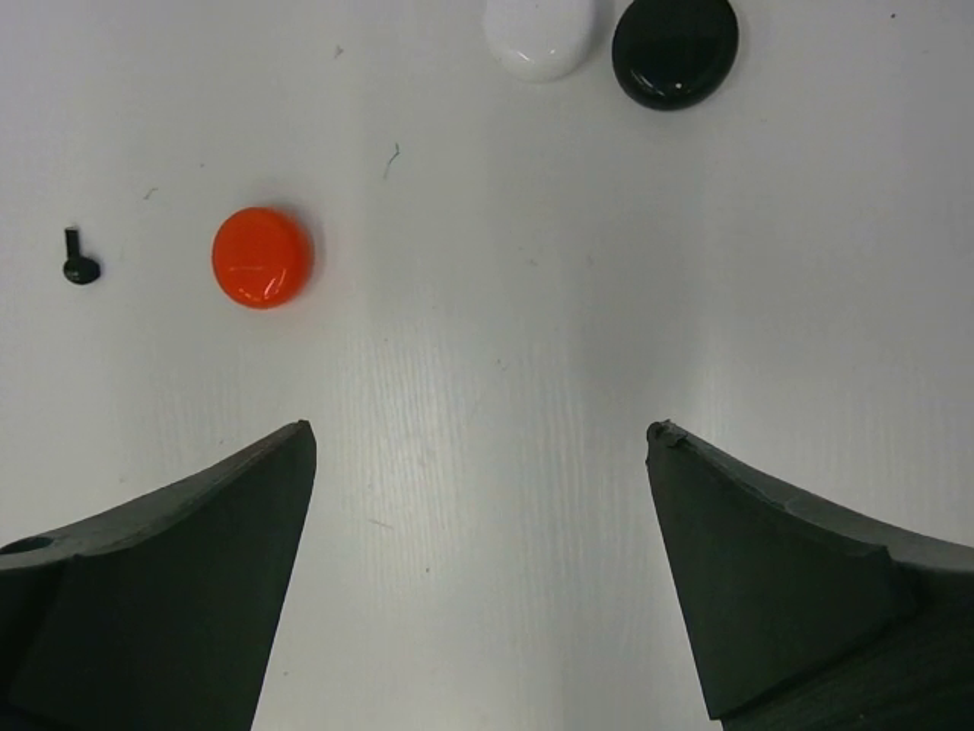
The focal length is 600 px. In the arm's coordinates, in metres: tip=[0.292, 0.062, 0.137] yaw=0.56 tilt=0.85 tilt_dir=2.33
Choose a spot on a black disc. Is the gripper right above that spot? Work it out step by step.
Black disc: at (674, 46)
Spot straight below the gripper: (544, 386)
Error right in the picture ≈ 0.054 m
Error up in the picture ≈ 0.139 m
Picture right, in the arm's axes = (cos(yaw), sin(yaw)) = (cos(0.56), sin(0.56)) = (0.847, 0.531)
Picture up, in the arm's axes = (-sin(yaw), cos(yaw)) = (-0.531, 0.847)
Move = error right * picture right + error up * picture up = 0.054 * (0.847, 0.531) + 0.139 * (-0.531, 0.847) = (-0.028, 0.146) m
New position = tip + move = (0.292, 0.062) + (-0.028, 0.146) = (0.264, 0.208) m
Length of the move = sqrt((-0.028)^2 + 0.146^2) = 0.149 m
Lined up (within 0.02 m)? 0.149 >= 0.02, so no
